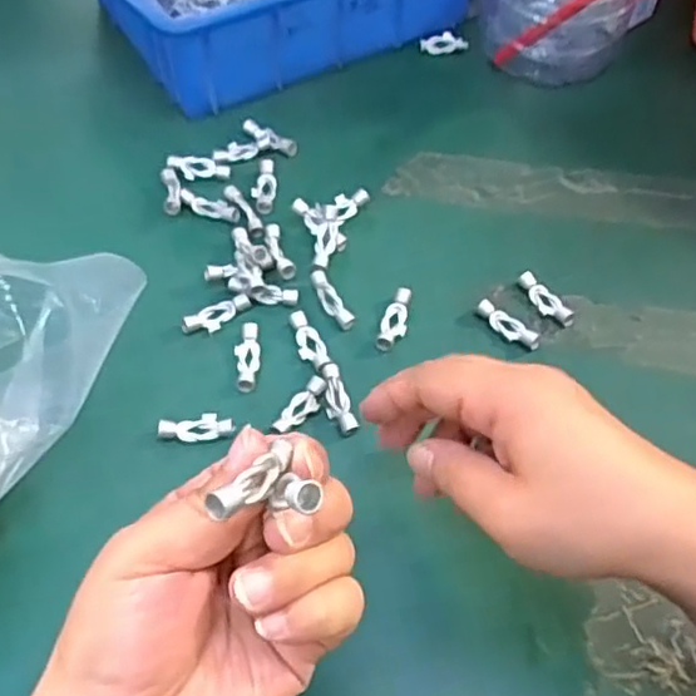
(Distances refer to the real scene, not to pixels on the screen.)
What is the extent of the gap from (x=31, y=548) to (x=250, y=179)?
241mm

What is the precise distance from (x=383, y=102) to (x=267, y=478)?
353 mm

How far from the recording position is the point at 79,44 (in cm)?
53.6

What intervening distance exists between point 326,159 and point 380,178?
0.036 metres

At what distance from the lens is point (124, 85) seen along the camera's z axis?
51.2cm

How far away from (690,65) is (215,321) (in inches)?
15.11

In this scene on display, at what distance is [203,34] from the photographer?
0.449 metres

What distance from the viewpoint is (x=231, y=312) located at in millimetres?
408

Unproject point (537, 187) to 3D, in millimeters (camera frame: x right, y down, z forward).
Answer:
(115, -97, 468)

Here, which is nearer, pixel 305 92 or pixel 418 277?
pixel 418 277

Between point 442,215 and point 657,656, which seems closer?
point 657,656

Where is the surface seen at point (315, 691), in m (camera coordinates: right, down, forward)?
(-0.013, 0.138, 0.306)

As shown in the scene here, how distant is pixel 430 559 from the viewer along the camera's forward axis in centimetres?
33.8

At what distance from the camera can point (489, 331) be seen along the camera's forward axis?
16.07 inches

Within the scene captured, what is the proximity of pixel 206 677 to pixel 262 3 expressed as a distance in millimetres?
382

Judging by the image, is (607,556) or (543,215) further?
(543,215)

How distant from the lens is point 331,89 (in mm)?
515

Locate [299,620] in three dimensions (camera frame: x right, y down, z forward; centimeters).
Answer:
(-1.4, 8.0, 22.5)

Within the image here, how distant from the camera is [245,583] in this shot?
220 millimetres

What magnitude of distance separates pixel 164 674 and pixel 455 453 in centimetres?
12.8

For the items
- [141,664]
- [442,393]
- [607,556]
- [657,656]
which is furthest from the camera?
[657,656]

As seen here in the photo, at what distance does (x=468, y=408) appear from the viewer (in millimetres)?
274

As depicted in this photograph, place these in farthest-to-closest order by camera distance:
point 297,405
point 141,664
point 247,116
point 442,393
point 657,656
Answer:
point 247,116 > point 297,405 > point 657,656 > point 442,393 > point 141,664
